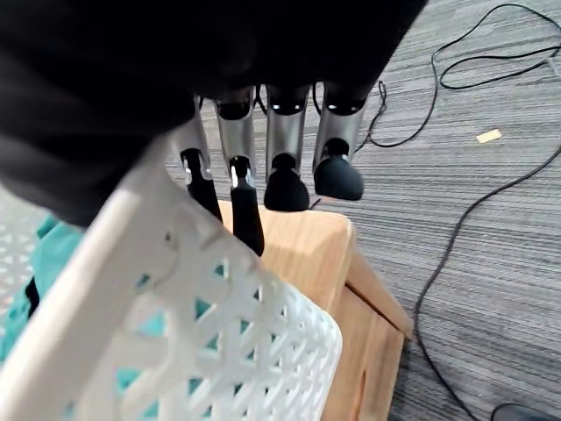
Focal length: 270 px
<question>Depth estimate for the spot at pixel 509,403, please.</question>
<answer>0.524 m</answer>
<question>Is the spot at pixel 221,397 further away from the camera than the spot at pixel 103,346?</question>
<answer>yes</answer>
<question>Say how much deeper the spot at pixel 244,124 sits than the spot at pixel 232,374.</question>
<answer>0.023 m</answer>
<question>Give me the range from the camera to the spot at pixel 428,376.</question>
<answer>0.602 m</answer>
